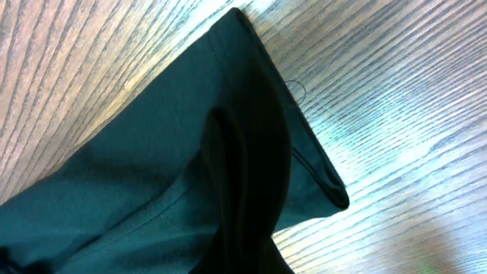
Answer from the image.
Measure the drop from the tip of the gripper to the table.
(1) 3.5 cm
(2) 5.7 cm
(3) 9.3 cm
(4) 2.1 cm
3
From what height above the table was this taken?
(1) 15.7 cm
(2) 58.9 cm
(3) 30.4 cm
1
